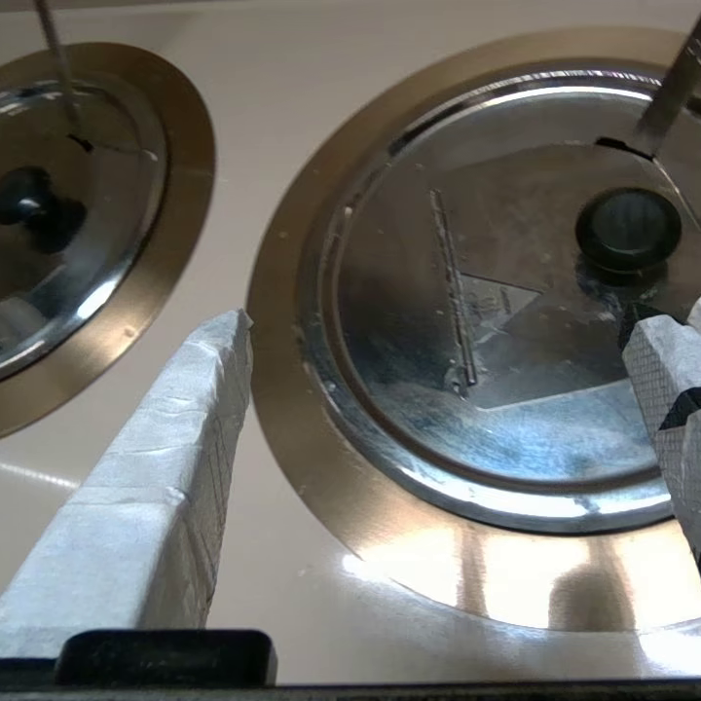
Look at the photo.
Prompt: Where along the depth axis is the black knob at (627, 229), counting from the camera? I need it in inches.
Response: ~10.4 in

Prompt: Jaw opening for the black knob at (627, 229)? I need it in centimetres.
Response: ~4.4 cm

